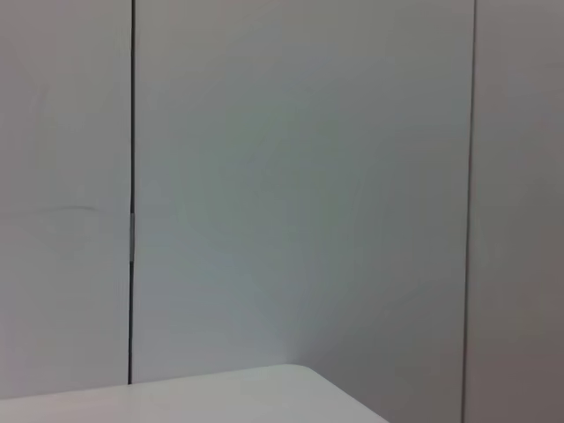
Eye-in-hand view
(1) Report the depth value at the point at 449,263. A rough figure will do. Use a full sentence.
Solution: Measured from the camera, the point at 449,263 is 0.64 metres away.
(2) Is the camera more than 0.54 metres away from the point at 497,392?
Solution: yes
(3) How far does the camera sit from the point at 10,23? A rough figure will do. Use a full sentence.
Solution: The depth at the point at 10,23 is 0.45 metres.
(4) How far apart are the point at 170,86 and the point at 205,69 in real space, point to point? A rough figure will do. Use a full sentence.
Solution: Going straight from the point at 170,86 to the point at 205,69 covers 0.04 metres.
(5) Report the depth value at the point at 205,69. A rough figure will do. Use a full sentence.
Solution: The camera sees the point at 205,69 at a depth of 0.51 metres.
(6) How far does the point at 497,392 sit from the point at 10,23? A rough figure will do. Use a full sentence.
Solution: A string stretched from the point at 10,23 to the point at 497,392 would measure 0.68 metres.
